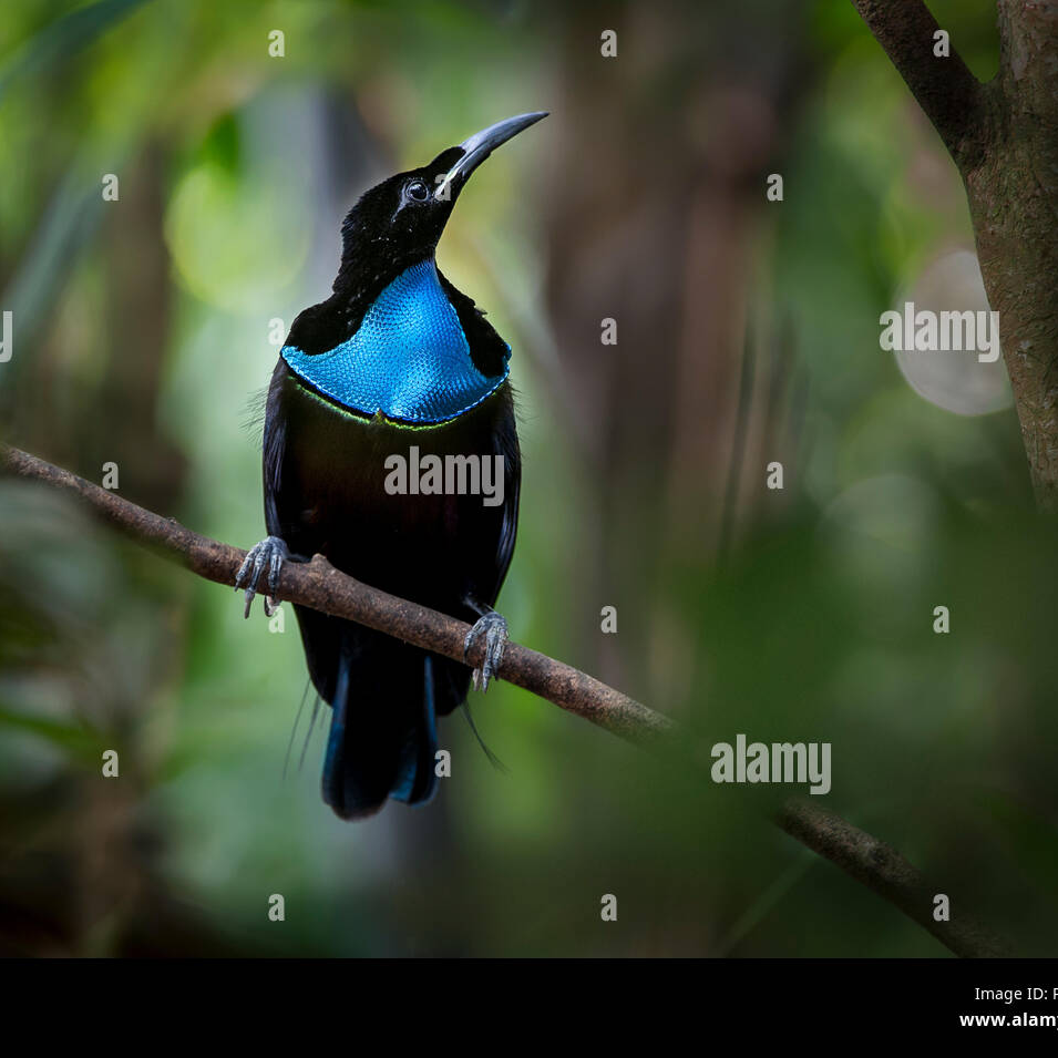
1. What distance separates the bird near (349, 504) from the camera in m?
0.702 m
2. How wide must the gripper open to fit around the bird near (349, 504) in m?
0.102 m
